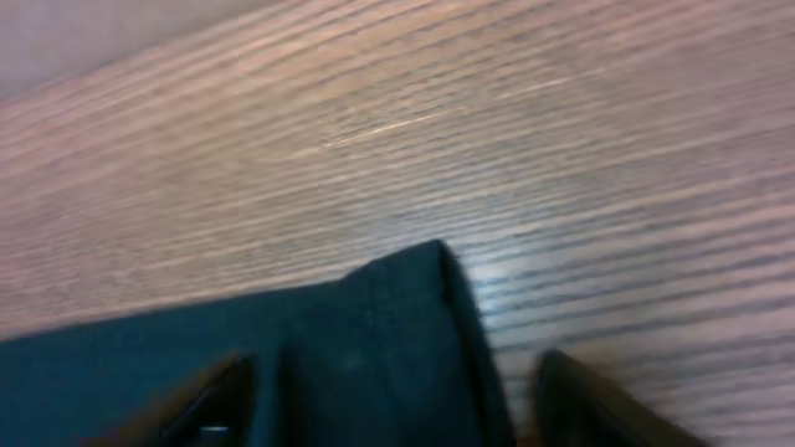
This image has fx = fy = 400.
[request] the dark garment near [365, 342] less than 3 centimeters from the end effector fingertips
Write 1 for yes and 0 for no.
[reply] 1
